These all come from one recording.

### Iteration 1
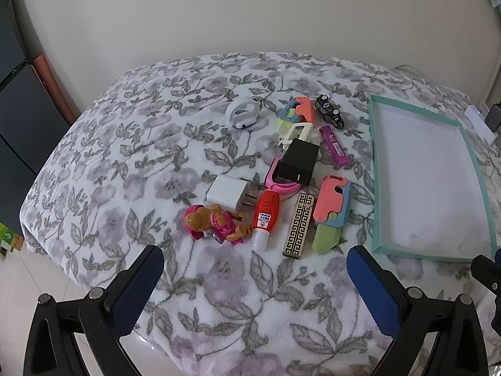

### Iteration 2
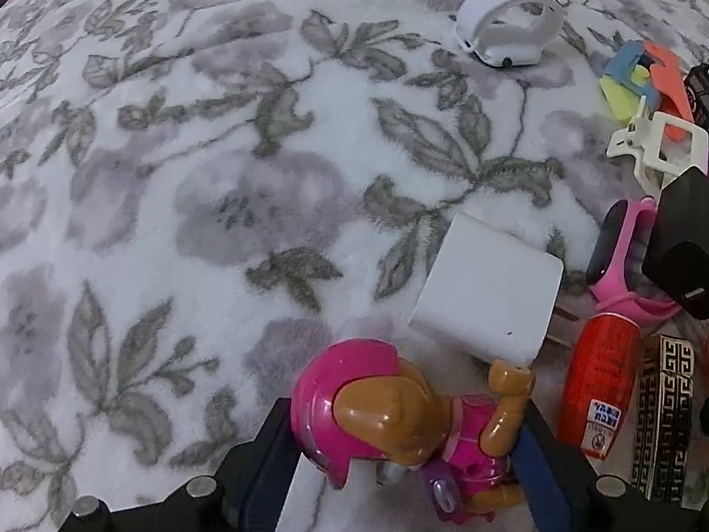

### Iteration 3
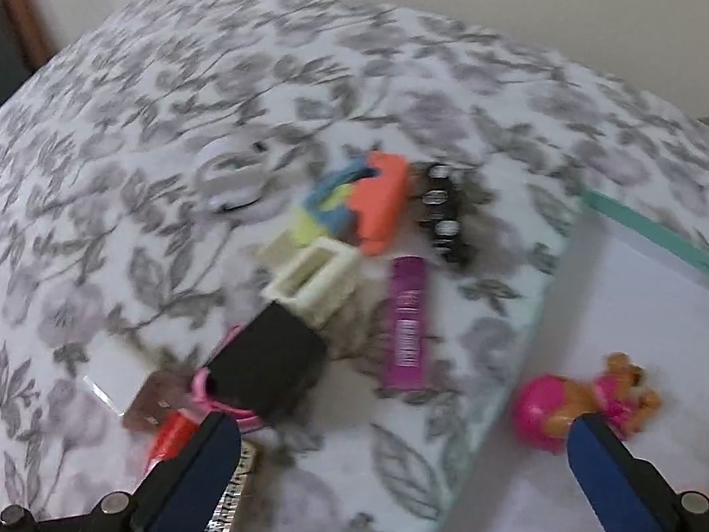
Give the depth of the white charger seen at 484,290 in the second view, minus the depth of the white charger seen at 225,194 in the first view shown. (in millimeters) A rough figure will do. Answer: -138 millimeters.
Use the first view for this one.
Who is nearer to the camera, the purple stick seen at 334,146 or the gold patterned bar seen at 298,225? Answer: The gold patterned bar.
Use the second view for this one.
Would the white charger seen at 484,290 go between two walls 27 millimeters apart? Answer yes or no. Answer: No.
